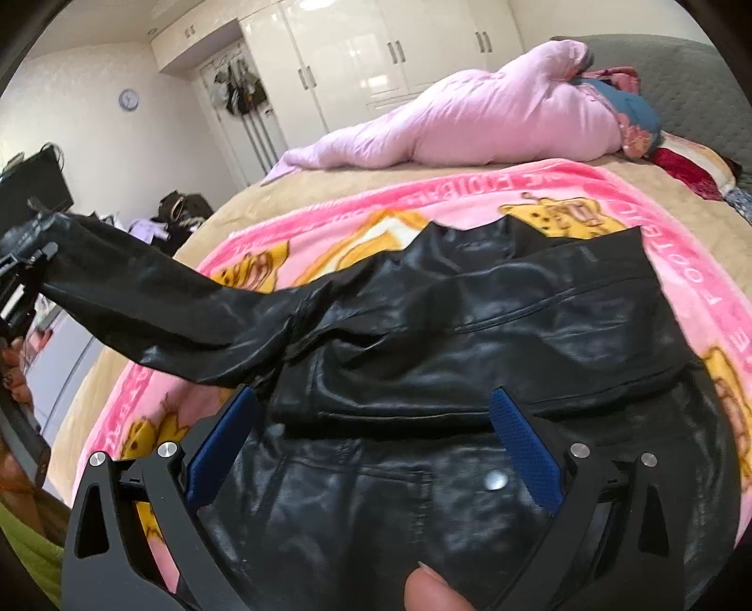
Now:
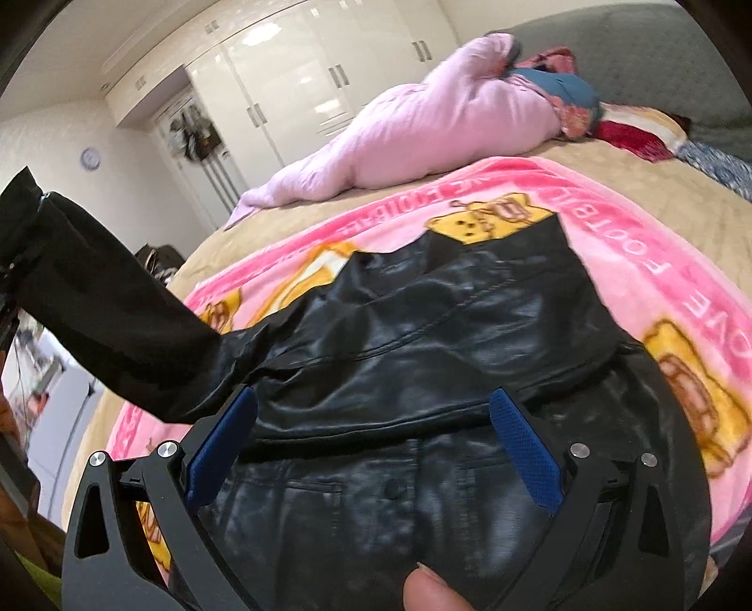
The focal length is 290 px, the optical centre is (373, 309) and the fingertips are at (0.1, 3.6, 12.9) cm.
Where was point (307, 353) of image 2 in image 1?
[389, 319]
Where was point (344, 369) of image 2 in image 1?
[431, 343]
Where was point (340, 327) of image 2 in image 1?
[429, 296]
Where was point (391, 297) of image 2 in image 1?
[485, 274]
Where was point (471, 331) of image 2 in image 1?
[566, 323]
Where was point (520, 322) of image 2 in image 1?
[613, 322]
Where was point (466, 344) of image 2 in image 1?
[561, 335]
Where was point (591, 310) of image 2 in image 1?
[666, 325]
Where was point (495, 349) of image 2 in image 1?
[587, 345]
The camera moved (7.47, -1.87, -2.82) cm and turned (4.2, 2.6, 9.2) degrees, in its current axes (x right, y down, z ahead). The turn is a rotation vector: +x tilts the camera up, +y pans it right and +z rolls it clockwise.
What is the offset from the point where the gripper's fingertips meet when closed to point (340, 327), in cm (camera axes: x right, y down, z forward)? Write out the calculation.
Same point in image 1: (429, 296)
Lens distortion: small
Corrected for the turn = (429, 296) rotated by (-4.2, -2.6, -9.2) degrees = (414, 310)
Shift in x = 414 - 340 = 74 px
Pixels from centre = 414 - 373 = 41 px
Depth = (focal length * move right - pixels from centre * move ahead) / shift = (290 * 7.47 - 41 * (-2.82)) / 74 = (2166.3 - (-115.62)) / 74 = 2281.92 / 74 = 30.8 cm
Right of the camera = (x - centre x) * depth / focal length = (340 - 373) * 30.8 / 290 = -3.5 cm
Down from the camera = (y - centre y) * depth / focal length = (327 - 309) * 30.8 / 290 = 1.9 cm
From the fingertips = (right, down, depth) - fingertips = (-3.5, 1.9, 30.8) - (0.1, 3.6, 12.9) = (-3.6, -1.7, 17.9) cm
Between the fingers? no
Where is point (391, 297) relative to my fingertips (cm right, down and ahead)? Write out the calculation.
Same point in image 1: (485, 274)
Lens distortion: too large to triangulate
Estimated depth ≈ 30.4 cm
Right of the camera = (x - centre x) * depth / focal length = (391 - 373) * 30.4 / 290 = 1.9 cm
Down from the camera = (y - centre y) * depth / focal length = (297 - 309) * 30.4 / 290 = -1.3 cm
From the fingertips = (right, down, depth) - fingertips = (1.9, -1.3, 30.4) - (0.1, 3.6, 12.9) = (1.8, -4.9, 17.5) cm
Between the fingers? no
